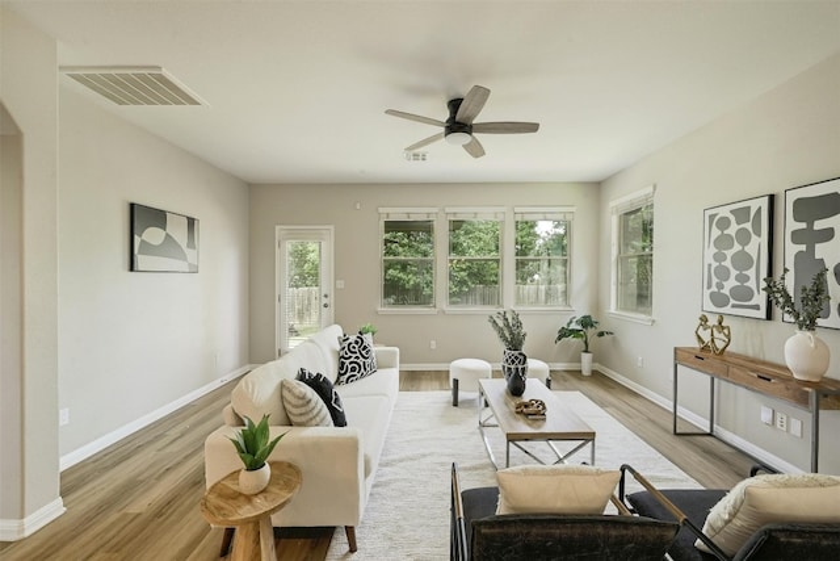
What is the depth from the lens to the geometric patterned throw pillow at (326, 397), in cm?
228.3
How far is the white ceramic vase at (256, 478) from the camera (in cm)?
155.4
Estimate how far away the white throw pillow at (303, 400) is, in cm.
203.3
